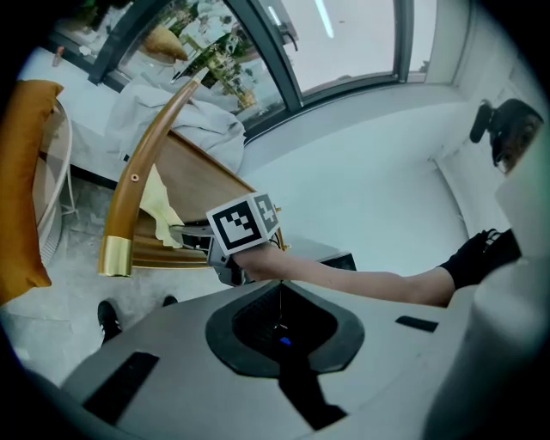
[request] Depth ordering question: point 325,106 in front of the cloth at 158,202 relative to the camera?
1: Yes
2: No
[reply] 2
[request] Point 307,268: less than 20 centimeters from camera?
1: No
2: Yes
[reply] 2
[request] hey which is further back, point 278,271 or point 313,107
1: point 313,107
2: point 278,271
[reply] 1
